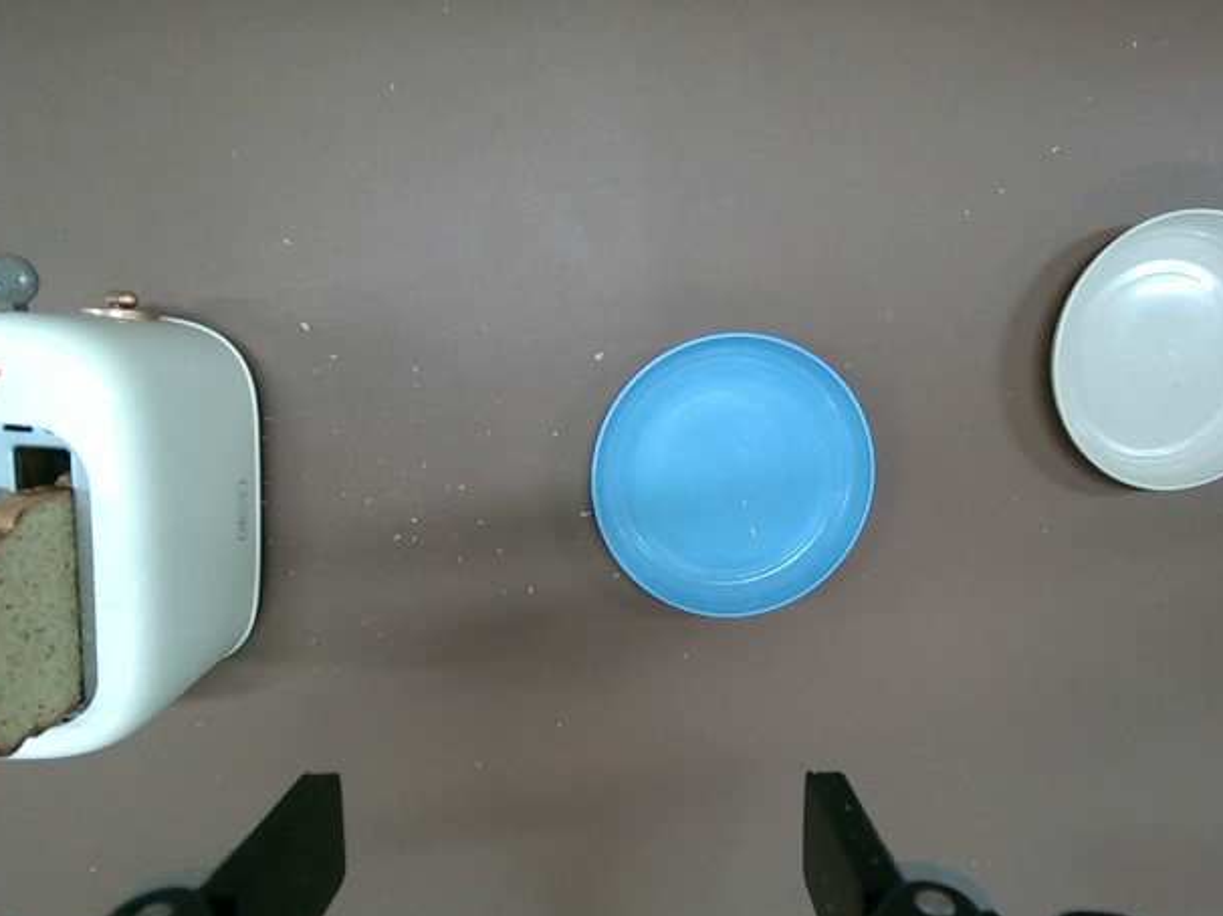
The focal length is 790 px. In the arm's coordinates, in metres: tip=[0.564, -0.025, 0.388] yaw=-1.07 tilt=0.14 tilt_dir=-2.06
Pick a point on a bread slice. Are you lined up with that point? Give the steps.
Bread slice: at (25, 533)
Where the gripper would land: (567, 468)
Offset right in the image: about -0.239 m
Offset up in the image: about 0.012 m (measured in the arm's xy plane; from this camera angle, the point appears below the landing spot)
Image right, in the arm's axes = (cos(yaw), sin(yaw)) = (cos(-1.07), sin(-1.07)) = (0.480, -0.877)
Image up, in the arm's axes = (-sin(yaw), cos(yaw)) = (0.877, 0.480)
Move = offset right * image right + offset up * image up = -0.239 * (0.480, -0.877) + 0.012 * (0.877, 0.480) = (-0.104, 0.215) m
New position = tip + move = (0.564, -0.025) + (-0.104, 0.215) = (0.460, 0.190) m
Length of the move = sqrt((-0.104)^2 + 0.215^2) = 0.239 m
Lined up (within 0.02 m)? 0.239 >= 0.02, so no
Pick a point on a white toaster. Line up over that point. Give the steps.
White toaster: at (128, 398)
Where the gripper would land: (567, 468)
Offset right in the image: about -0.208 m
Offset up in the image: about 0.067 m
Image right, in the arm's axes = (cos(yaw), sin(yaw)) = (cos(-1.07), sin(-1.07)) = (0.480, -0.877)
Image up, in the arm's axes = (-sin(yaw), cos(yaw)) = (0.877, 0.480)
Move = offset right * image right + offset up * image up = -0.208 * (0.480, -0.877) + 0.067 * (0.877, 0.480) = (-0.041, 0.215) m
New position = tip + move = (0.564, -0.025) + (-0.041, 0.215) = (0.523, 0.190) m
Length of the move = sqrt((-0.041)^2 + 0.215^2) = 0.219 m
Already lined up (within 0.02 m)? 0.219 >= 0.02, so no
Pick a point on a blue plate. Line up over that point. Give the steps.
Blue plate: at (733, 459)
Where the gripper would land: (567, 468)
Offset right in the image: about 0.117 m
Offset up in the image: about 0.003 m
Image right, in the arm's axes = (cos(yaw), sin(yaw)) = (cos(-1.07), sin(-1.07)) = (0.480, -0.877)
Image up, in the arm's axes = (-sin(yaw), cos(yaw)) = (0.877, 0.480)
Move = offset right * image right + offset up * image up = 0.117 * (0.480, -0.877) + 0.003 * (0.877, 0.480) = (0.059, -0.101) m
New position = tip + move = (0.564, -0.025) + (0.059, -0.101) = (0.623, -0.126) m
Length of the move = sqrt(0.059^2 + (-0.101)^2) = 0.117 m
Already lined up (within 0.02 m)? 0.117 >= 0.02, so no
